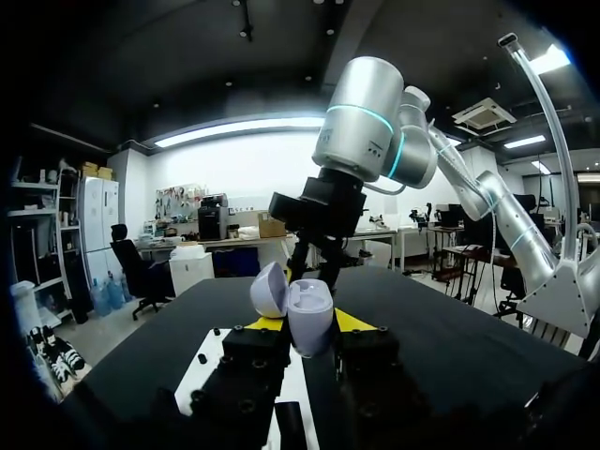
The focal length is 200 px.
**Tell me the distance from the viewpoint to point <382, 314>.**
It's roughly 352 millimeters from the lens.

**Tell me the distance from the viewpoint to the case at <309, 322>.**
It's roughly 95 millimeters from the lens.

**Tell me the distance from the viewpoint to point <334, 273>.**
It's roughly 243 millimeters from the lens.

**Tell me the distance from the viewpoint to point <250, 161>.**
It's roughly 2978 millimeters from the lens.

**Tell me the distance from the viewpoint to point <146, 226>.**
It's roughly 2619 millimeters from the lens.

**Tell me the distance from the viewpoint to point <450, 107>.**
It's roughly 2542 millimeters from the lens.

